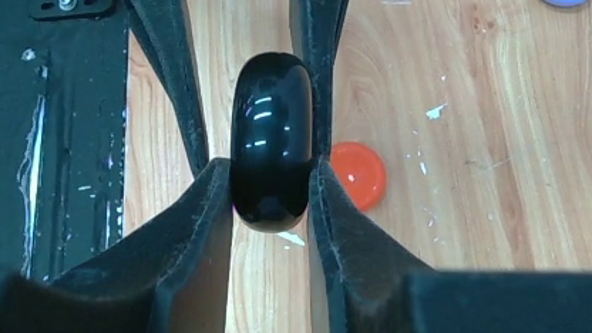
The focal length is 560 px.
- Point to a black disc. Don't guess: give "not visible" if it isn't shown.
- not visible
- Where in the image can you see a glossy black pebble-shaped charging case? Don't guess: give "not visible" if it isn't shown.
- (273, 140)
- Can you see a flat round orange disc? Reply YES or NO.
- YES
